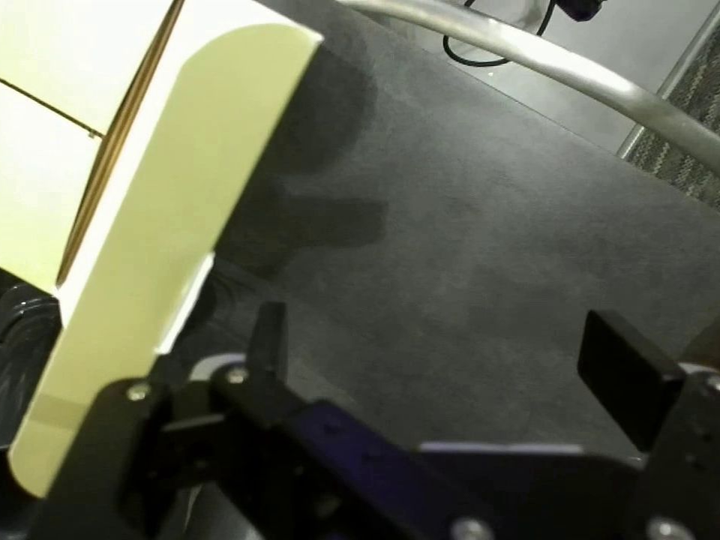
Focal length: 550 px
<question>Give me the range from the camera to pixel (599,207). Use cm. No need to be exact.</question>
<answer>Around 38 cm.</answer>
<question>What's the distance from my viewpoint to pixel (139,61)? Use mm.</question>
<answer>Roughly 212 mm.</answer>
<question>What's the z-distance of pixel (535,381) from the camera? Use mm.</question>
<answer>About 418 mm from the camera.</answer>
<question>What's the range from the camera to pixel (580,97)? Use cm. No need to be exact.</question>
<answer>114 cm.</answer>
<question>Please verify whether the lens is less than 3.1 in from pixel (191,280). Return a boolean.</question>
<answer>false</answer>
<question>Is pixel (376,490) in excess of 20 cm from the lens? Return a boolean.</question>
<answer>false</answer>
